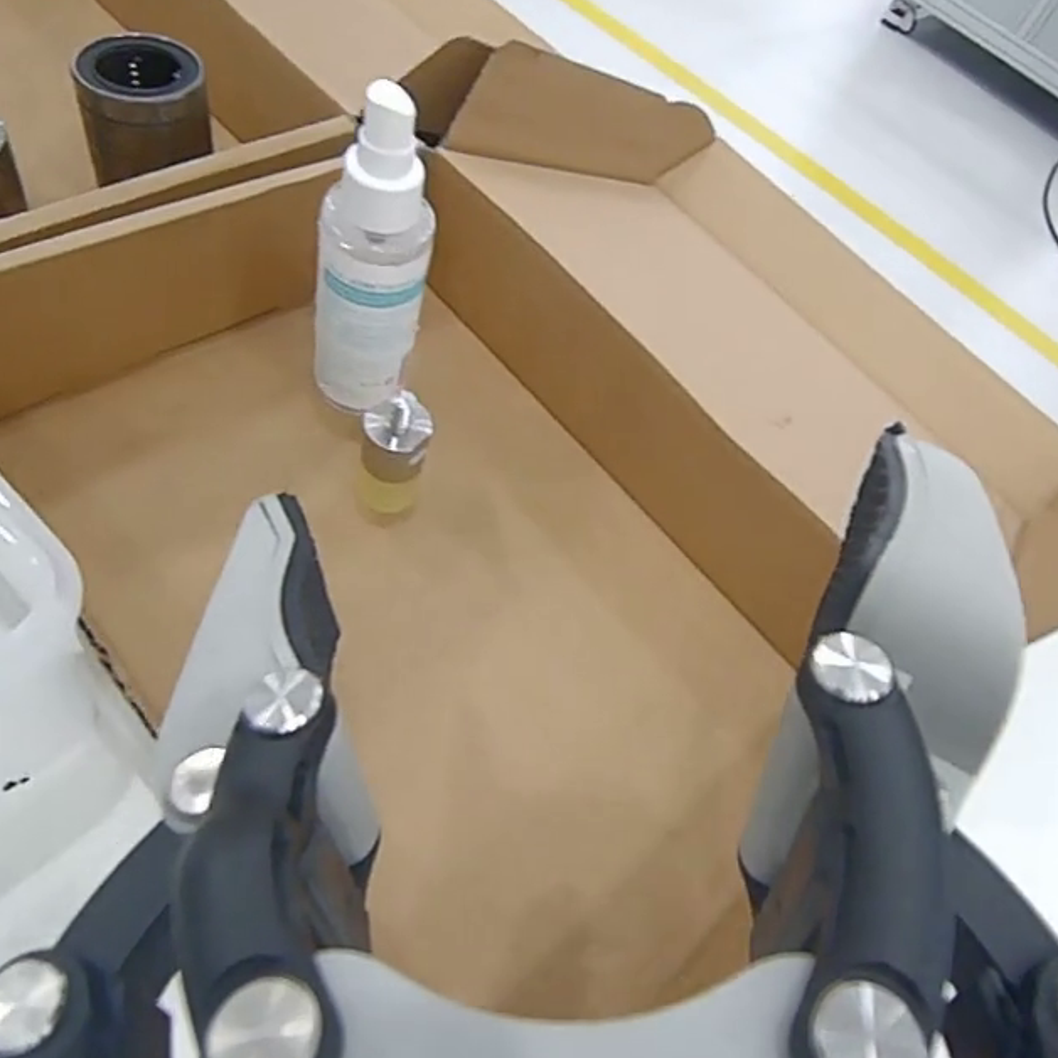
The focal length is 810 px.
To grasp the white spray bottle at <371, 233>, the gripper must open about 3.8 centimeters.
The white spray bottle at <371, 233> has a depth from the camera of 27.6 centimeters.
